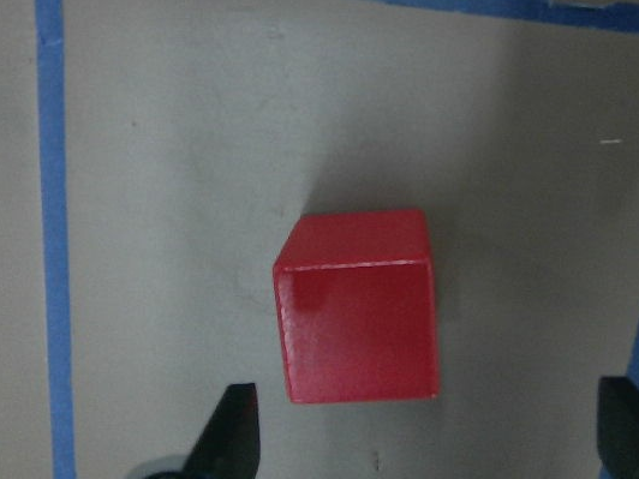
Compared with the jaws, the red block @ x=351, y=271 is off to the left.
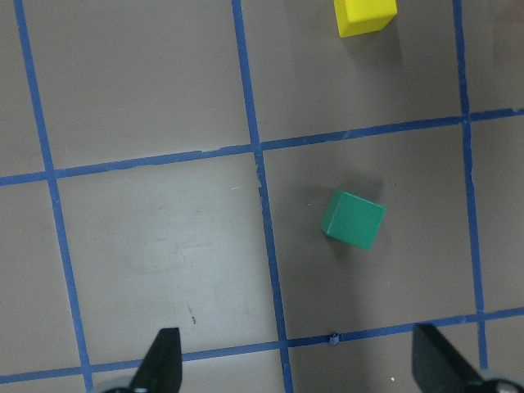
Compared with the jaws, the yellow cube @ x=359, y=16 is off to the right.
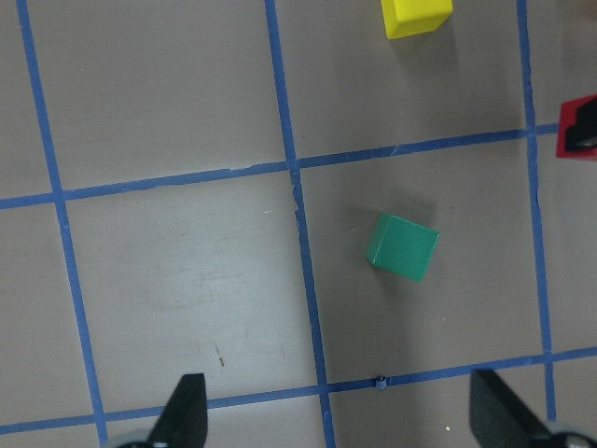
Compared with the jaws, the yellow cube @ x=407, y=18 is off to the right.
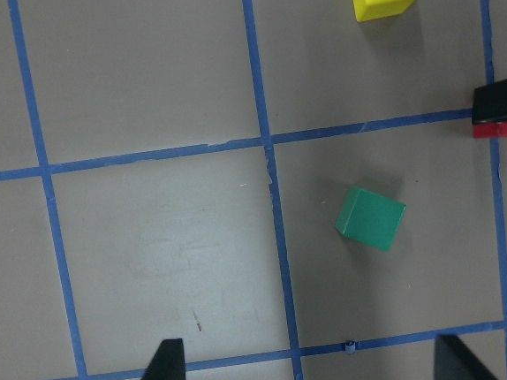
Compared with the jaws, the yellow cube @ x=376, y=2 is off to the right.
